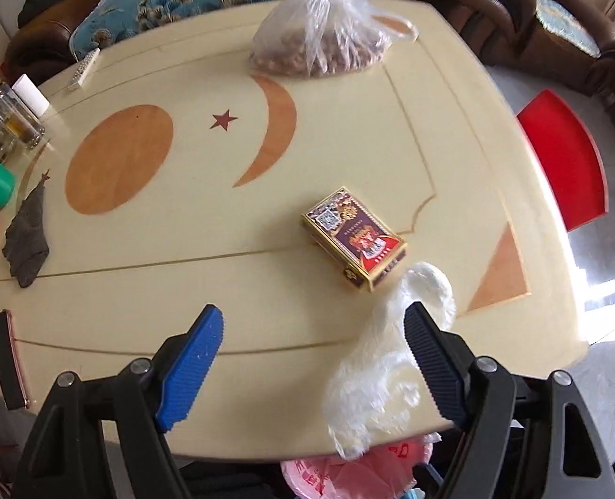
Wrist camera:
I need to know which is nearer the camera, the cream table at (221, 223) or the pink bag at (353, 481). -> the cream table
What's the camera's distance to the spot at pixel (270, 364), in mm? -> 260 mm
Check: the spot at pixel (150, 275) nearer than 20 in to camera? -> yes
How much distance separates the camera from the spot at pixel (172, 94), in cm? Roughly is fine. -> 37 cm
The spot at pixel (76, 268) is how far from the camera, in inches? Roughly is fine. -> 11 in
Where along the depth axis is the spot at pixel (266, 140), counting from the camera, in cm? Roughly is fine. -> 33 cm
